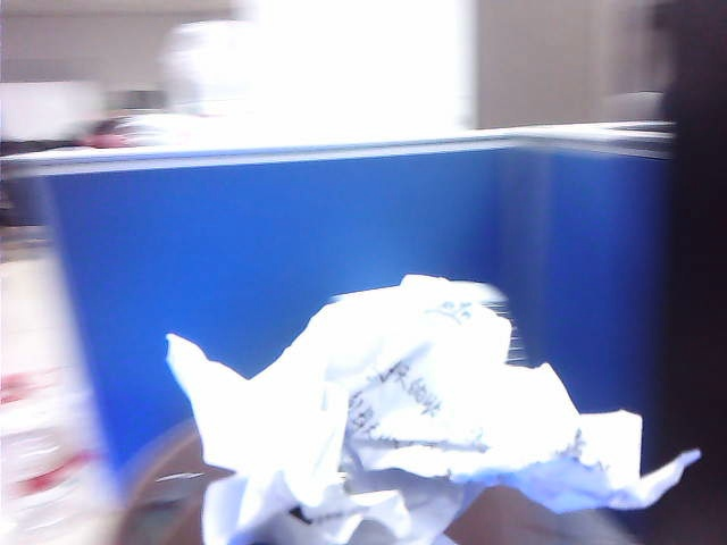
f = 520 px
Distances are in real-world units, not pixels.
Checking: how far is point column 232, row 344 from point column 519, row 323?
About 40.7 centimeters.
Checking: how far is point column 91, row 84 from point column 560, row 241?
About 351.2 centimeters.
Checking: how far is point column 24, row 125 from point column 284, row 257?
About 351.0 centimeters.
In this picture, how far from the camera is point column 232, row 344?
About 65.2 centimeters.
Is point column 24, row 125 or is point column 284, row 257 the farther one from the camera?
Point column 24, row 125.
Give me the depth of point column 519, row 323.
About 75.6 centimeters.
